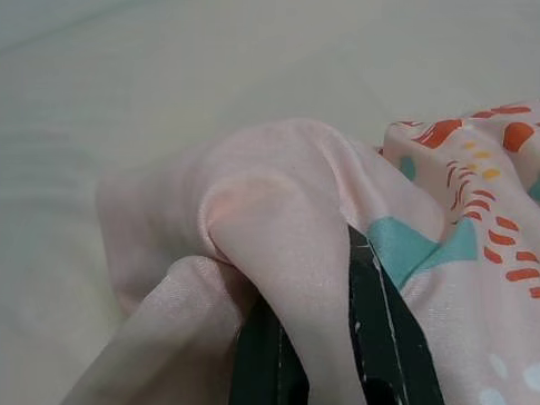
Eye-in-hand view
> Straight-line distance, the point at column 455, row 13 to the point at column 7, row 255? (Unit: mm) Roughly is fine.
About 551 millimeters.
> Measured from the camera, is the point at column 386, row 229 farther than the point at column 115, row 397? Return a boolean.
true
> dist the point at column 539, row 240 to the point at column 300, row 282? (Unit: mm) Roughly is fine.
81 millimeters
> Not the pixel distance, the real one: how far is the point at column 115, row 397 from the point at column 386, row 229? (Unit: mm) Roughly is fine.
Around 69 millimeters, point to point.
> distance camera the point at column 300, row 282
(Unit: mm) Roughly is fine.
About 71 millimeters.
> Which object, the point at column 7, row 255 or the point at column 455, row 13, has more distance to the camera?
The point at column 455, row 13 is deeper.
